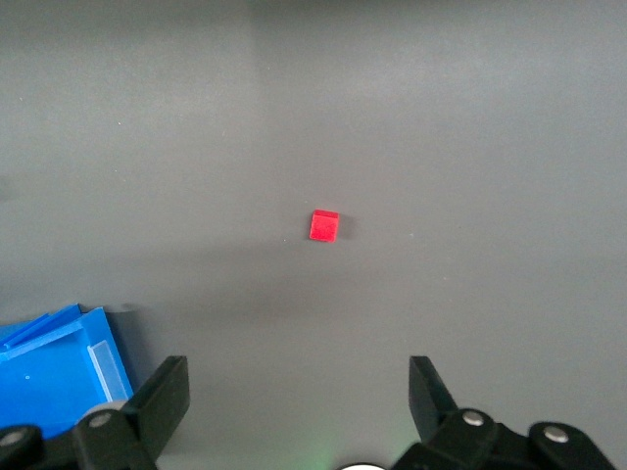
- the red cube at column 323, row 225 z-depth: 53 cm
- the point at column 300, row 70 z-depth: 51 cm
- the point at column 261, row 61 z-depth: 51 cm
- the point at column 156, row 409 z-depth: 12 cm
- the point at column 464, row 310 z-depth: 59 cm
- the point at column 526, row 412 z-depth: 63 cm
